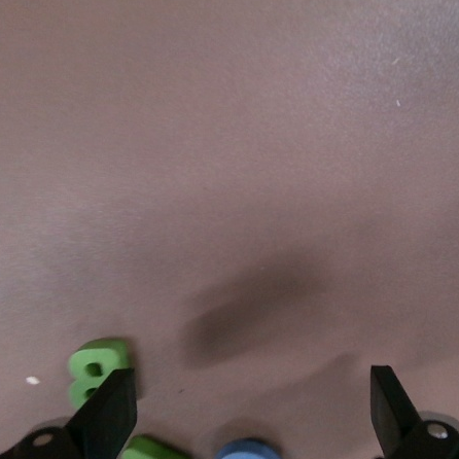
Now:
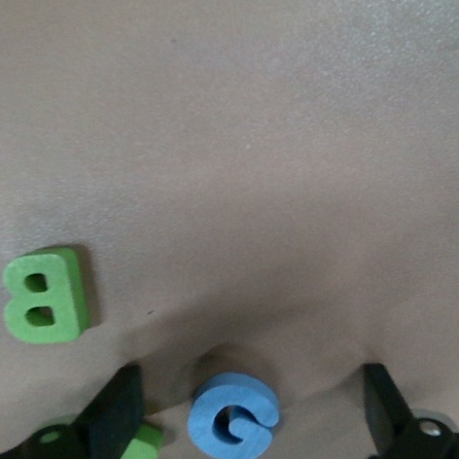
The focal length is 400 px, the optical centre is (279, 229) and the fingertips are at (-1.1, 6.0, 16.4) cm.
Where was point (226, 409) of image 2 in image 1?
out of view
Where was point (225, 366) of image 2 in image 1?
[242, 433]
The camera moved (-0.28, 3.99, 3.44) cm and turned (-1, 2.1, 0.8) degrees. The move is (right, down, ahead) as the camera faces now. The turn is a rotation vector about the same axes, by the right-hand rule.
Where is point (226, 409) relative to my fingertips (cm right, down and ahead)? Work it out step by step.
Same point in image 1: out of view, so can't triangulate
Depth ≈ 14.8 cm
Right of the camera = (x - centre x) · depth / focal length = (226 - 279) · 14.8 / 400 = -2.0 cm
Down from the camera = (y - centre y) · depth / focal length = (409 - 229) · 14.8 / 400 = 6.7 cm
From the fingertips = (right, down, depth) - fingertips = (-2.0, 6.7, 14.8) - (-1.1, 6.0, 16.4) = (-0.9, 0.7, -1.6) cm
If I closed now, would that point be between the fingertips? yes
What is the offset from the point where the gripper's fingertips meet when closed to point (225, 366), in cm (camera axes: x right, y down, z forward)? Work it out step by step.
Same point in image 1: (242, 433)
Lens distortion: small
Without the rotation = (242, 433) rotated by (1, -2.1, -0.8) degrees = (230, 426)
Shift in y = 426 - 366 = 60 px
Pixels from centre = 426 - 229 = 197 px
Depth = (focal length · move down - pixels from centre · move ahead) / shift = (400 · 3.99 - 197 · 3.44) / 60 = (1596 - 677.68) / 60 = 918.32 / 60 = 15.3 cm
Right of the camera = (x - centre x) · depth / focal length = (225 - 279) · 15.3 / 400 = -2.1 cm
Down from the camera = (y - centre y) · depth / focal length = (366 - 229) · 15.3 / 400 = 5.2 cm
From the fingertips = (right, down, depth) - fingertips = (-2.1, 5.2, 15.3) - (-1.1, 6.0, 16.4) = (-1.0, -0.8, -1.1) cm
If I closed now, would that point be between the fingertips? yes
